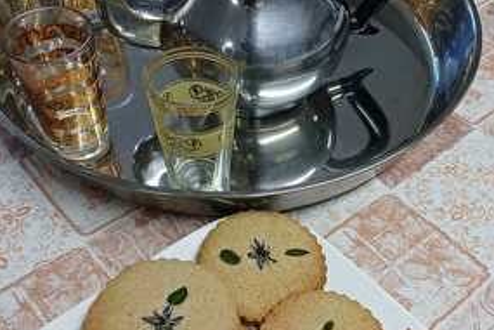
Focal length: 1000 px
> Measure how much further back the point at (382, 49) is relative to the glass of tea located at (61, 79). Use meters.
0.11 m
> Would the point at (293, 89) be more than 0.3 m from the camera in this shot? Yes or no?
yes
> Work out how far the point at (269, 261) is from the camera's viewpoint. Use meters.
0.50 m
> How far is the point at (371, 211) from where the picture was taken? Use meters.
0.56 m
